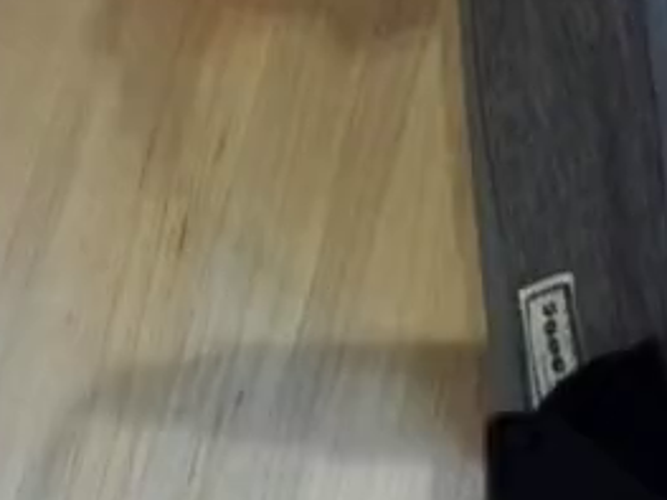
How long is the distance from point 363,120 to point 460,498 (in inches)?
4.59

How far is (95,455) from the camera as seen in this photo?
0.27 metres

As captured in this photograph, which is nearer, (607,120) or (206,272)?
(607,120)

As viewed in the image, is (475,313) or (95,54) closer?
(475,313)

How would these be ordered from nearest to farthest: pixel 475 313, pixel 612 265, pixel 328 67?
1. pixel 612 265
2. pixel 475 313
3. pixel 328 67

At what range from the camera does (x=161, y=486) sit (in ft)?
0.89

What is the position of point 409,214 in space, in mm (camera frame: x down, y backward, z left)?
(-11, -278, -23)

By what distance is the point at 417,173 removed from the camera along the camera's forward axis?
11.06 inches

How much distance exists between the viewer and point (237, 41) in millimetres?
296

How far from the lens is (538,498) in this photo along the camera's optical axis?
126mm

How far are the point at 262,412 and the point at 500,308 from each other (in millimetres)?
77

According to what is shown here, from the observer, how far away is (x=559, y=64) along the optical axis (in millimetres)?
221

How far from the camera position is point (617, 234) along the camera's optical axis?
0.660 ft

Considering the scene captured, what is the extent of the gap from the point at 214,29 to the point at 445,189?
0.09 m

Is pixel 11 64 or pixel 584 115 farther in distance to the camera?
pixel 11 64

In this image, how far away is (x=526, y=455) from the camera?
5.38 inches

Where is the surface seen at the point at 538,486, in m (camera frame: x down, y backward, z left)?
(0.034, -0.128, -0.029)

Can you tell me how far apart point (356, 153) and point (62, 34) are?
9.7cm

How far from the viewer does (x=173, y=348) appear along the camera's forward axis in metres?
0.28

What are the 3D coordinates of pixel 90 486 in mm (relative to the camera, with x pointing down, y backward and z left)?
(68, -273, 69)

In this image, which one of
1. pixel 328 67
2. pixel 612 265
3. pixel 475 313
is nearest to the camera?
pixel 612 265

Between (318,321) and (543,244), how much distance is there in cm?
7.8
